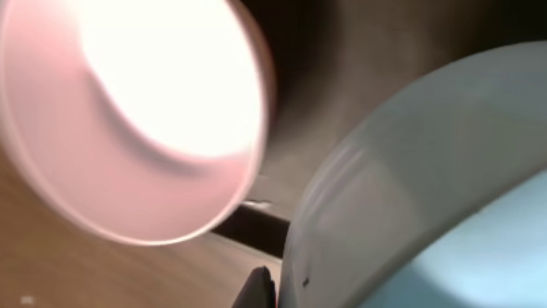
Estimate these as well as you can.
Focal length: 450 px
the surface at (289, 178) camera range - 206 millimetres.
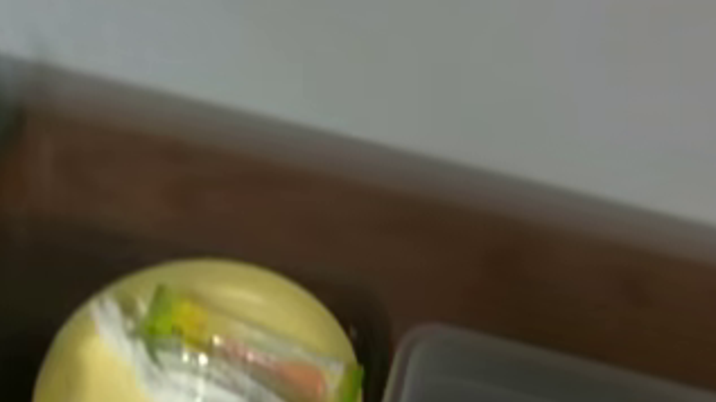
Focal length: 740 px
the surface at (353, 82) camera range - 570 millimetres.
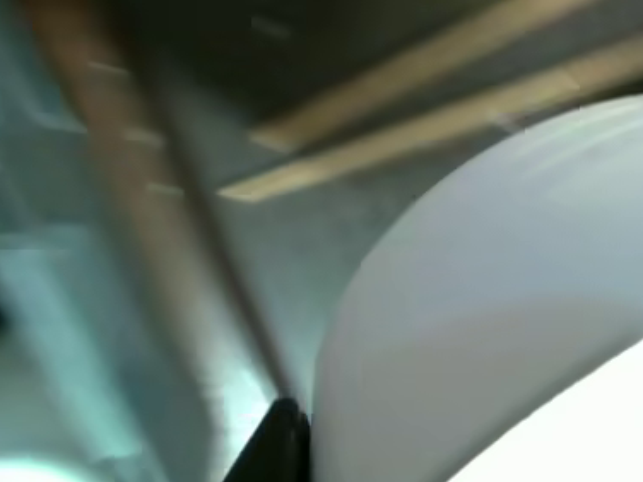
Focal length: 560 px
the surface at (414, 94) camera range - 251 millimetres.
